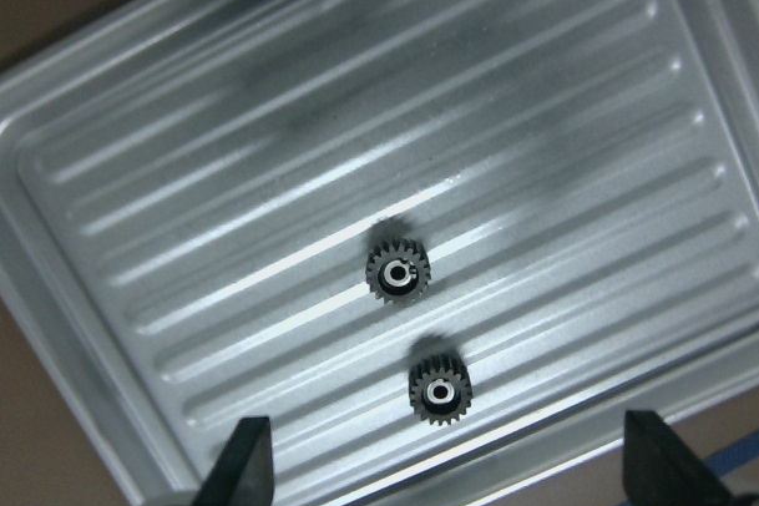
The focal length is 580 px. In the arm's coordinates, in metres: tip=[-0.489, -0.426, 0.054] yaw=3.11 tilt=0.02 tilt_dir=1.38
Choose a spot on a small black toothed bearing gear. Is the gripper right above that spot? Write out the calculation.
Small black toothed bearing gear: at (441, 393)
Where the gripper would land: (436, 371)
Gap right in the picture ≈ 0.002 m
Gap up in the picture ≈ -0.008 m
Picture right, in the arm's axes = (cos(yaw), sin(yaw)) = (cos(3.11), sin(3.11)) = (-1.000, 0.032)
Picture up, in the arm's axes = (-sin(yaw), cos(yaw)) = (-0.032, -1.000)
Move = gap right × picture right + gap up × picture up = 0.002 × (-1.000, 0.032) + (-0.008) × (-0.032, -1.000) = (-0.002, 0.008) m
Target = tip + move = (-0.489, -0.426) + (-0.002, 0.008) = (-0.491, -0.418) m
Distance to move = √((-0.002)² + 0.008²) = 0.008 m
Lined up (within 0.02 m)? 0.008 < 0.02, so yes
